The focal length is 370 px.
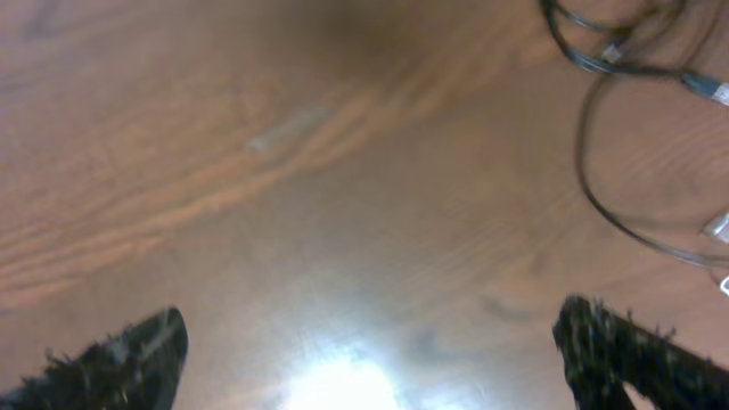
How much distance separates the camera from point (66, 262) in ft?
1.170

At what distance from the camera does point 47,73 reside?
36.3 centimetres

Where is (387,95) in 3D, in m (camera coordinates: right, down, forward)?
(0.026, -0.103, 0.352)

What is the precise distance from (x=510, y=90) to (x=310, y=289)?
0.267 m

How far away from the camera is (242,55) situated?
35.8 centimetres

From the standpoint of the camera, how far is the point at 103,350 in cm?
7.0

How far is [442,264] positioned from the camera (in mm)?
345

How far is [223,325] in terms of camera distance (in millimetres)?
350

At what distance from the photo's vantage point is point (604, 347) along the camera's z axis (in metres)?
0.076

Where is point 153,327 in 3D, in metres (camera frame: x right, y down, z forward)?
(-0.046, 0.028, 0.082)

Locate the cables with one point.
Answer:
(613, 55)

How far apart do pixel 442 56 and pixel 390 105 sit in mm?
69

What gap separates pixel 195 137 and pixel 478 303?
31.3 cm

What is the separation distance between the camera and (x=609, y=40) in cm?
34.6

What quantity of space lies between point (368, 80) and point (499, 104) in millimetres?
126
